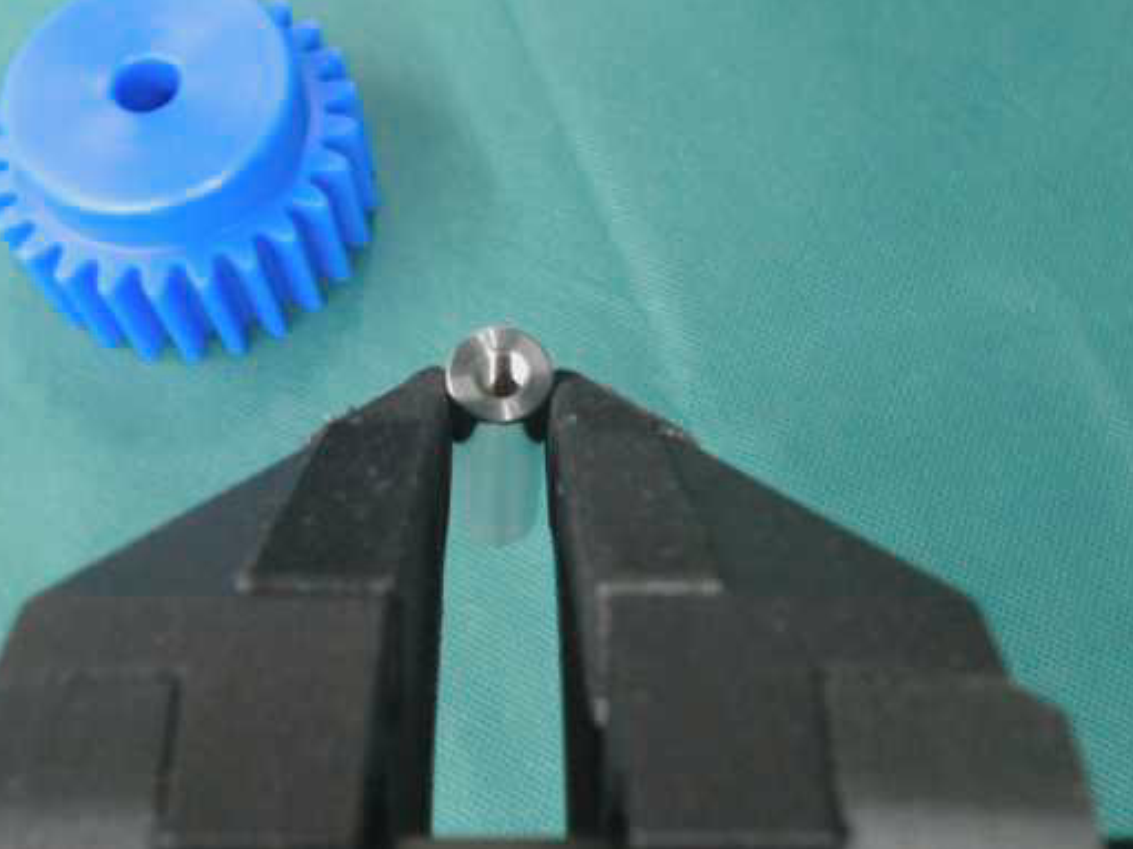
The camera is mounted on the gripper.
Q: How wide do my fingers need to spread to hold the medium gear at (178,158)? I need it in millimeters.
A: 77 mm.
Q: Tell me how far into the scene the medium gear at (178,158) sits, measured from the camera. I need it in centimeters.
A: 27.6 cm.
